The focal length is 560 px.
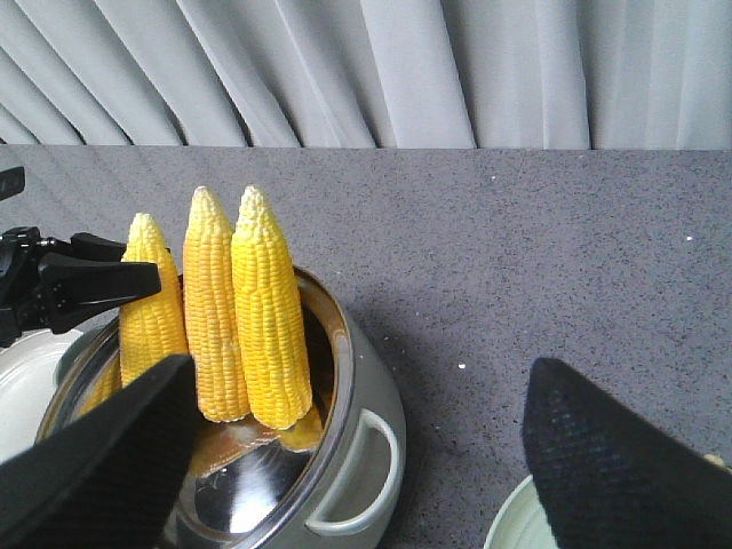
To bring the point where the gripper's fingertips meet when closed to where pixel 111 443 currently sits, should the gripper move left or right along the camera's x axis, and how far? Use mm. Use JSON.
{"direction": "left", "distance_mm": 36}

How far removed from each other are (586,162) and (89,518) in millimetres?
592

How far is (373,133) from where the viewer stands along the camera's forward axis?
27.96 inches

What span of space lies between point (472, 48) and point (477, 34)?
15mm

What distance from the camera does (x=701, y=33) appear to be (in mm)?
460

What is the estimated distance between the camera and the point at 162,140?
890 mm

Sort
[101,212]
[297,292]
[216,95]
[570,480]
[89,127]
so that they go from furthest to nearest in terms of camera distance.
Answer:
[89,127] → [101,212] → [216,95] → [297,292] → [570,480]

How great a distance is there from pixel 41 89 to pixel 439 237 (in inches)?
27.68

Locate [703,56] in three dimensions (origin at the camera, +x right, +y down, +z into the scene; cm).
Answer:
(28.2, -16.7, 47.4)

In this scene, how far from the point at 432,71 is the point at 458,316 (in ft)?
0.845

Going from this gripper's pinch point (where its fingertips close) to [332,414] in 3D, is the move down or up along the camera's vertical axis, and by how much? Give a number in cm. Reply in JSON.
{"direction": "down", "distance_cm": 6.4}

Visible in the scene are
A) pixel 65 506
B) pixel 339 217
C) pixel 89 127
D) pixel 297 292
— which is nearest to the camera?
pixel 65 506

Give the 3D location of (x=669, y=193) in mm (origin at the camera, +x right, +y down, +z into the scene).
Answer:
(282, -58, 528)

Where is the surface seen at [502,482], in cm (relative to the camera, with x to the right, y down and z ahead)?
(9.9, 16.3, 40.9)

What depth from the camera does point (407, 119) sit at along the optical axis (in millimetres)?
658

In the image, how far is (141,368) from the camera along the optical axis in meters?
0.416

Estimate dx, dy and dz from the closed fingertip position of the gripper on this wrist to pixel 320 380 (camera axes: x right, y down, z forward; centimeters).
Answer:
(-3.5, 6.7, 32.1)

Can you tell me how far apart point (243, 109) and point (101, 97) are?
25.2 cm

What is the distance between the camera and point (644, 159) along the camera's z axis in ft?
1.851

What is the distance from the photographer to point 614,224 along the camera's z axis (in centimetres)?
52.5

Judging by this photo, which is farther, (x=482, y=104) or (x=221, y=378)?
(x=482, y=104)

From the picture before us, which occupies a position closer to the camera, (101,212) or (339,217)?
(339,217)

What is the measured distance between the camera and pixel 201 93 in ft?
2.505

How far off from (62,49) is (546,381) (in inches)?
34.28

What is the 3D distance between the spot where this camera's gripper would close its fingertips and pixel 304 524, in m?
0.220

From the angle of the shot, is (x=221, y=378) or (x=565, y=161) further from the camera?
(x=565, y=161)

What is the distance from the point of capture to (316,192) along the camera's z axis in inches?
27.50
